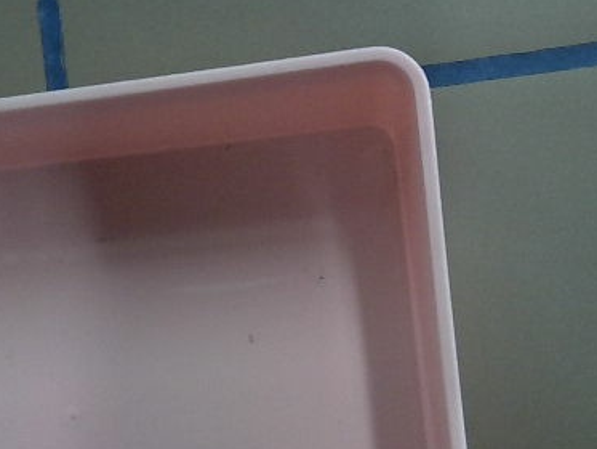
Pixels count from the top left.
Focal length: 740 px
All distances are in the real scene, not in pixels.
Q1. Any idea how far the spot at pixel (0, 353) is from the spot at pixel (92, 127)? No need to be exact.
A1. About 131 mm

Q2. Any idea how far the spot at pixel (338, 93) is from the spot at pixel (279, 8)? No need to be exact.
A2. About 87 mm

Q3. Any idea how far the spot at pixel (280, 13) is from the spot at pixel (522, 343)? No need to be exact.
A3. About 175 mm

Q4. Which of the spot at pixel (0, 353) and the spot at pixel (92, 127) is the camera farther from?
A4. The spot at pixel (0, 353)

